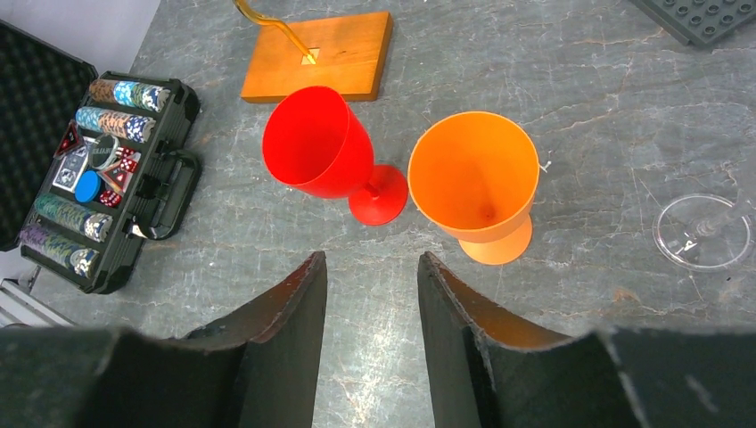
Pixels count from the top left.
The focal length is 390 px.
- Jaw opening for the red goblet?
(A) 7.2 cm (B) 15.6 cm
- A
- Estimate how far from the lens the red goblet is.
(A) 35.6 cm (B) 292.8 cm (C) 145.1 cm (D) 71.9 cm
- A
